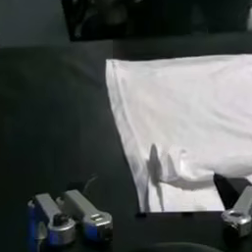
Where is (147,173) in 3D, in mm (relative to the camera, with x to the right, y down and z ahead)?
(21, 44, 306)

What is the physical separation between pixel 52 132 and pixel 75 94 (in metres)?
0.08

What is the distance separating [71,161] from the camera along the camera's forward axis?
0.32 m

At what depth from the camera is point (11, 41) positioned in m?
2.70

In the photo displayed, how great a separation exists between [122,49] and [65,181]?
0.30 m

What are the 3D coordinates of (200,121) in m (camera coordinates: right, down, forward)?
(0.086, -0.005, 0.366)

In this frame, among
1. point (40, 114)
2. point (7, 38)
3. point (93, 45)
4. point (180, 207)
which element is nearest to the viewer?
point (180, 207)

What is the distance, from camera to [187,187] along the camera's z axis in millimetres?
292

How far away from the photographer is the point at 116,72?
0.46m

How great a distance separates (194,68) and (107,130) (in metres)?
0.18

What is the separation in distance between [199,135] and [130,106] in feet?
0.31

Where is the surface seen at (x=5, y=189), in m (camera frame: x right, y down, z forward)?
(-0.107, 0.056, 0.298)

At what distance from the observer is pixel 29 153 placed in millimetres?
334

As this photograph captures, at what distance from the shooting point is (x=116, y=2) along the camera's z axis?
4.916 ft

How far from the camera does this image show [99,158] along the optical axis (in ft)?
1.07

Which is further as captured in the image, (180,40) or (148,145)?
(180,40)

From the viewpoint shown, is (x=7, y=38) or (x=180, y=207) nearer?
(x=180, y=207)

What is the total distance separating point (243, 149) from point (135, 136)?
0.11 m

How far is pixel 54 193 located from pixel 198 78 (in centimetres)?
25.6

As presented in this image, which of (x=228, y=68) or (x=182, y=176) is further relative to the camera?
(x=228, y=68)

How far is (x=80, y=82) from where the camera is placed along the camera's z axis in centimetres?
44.7

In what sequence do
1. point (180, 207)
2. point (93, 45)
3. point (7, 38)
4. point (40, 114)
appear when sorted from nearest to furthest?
point (180, 207) < point (40, 114) < point (93, 45) < point (7, 38)

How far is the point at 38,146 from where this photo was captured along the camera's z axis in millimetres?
342
